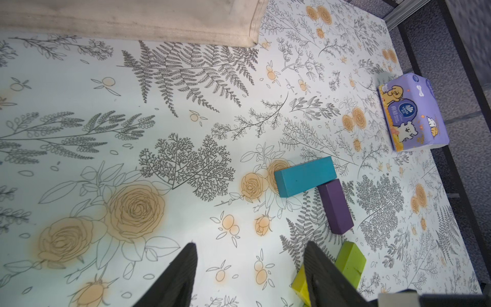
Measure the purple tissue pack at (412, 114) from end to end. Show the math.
Real size ≈ 13.5 cm
Endpoints: (402, 75), (422, 148)
Size in pixels = √((422 − 402)² + (148 − 75)²) = 76 px
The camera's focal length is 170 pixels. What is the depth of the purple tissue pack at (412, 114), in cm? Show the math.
Depth = focal length × real size ÷ size in pixels = 170 × 13.5 ÷ 76 = 30.2 cm
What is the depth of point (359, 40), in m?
0.39
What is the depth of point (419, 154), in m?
0.40
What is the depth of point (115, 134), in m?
0.14
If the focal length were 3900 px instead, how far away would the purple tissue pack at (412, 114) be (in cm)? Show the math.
Depth = focal length × real size ÷ size in pixels = 3900 × 13.5 ÷ 76 = 692.8 cm
